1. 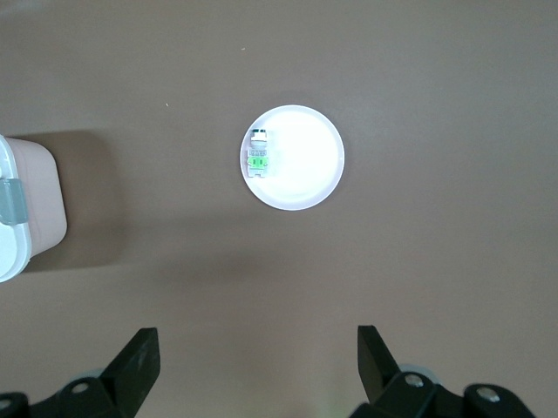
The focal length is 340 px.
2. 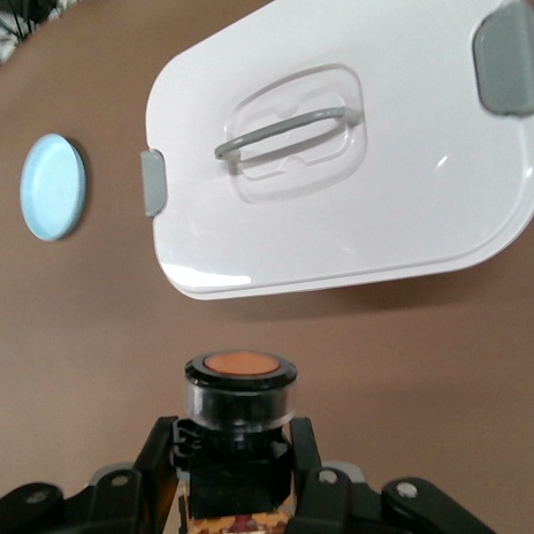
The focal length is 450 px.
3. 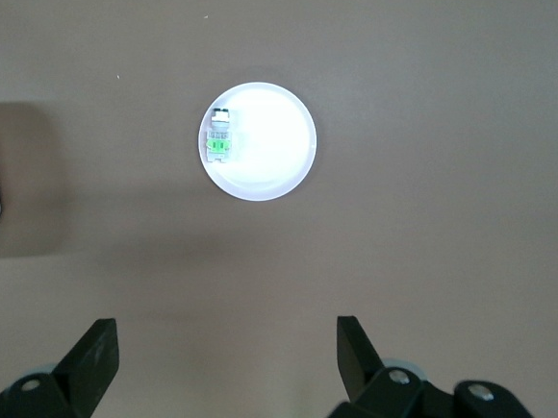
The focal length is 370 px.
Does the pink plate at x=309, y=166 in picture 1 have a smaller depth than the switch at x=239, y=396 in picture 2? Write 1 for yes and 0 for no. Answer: 0
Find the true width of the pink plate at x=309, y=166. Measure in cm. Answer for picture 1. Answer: roughly 18.5 cm
